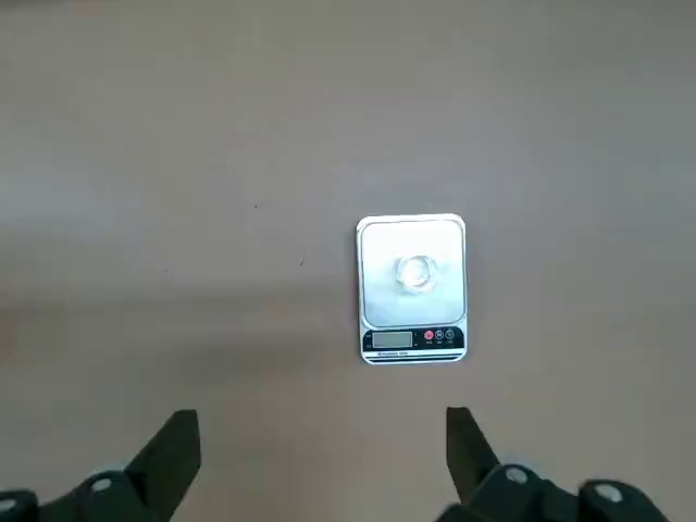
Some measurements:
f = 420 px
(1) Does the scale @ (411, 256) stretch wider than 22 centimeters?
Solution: No.
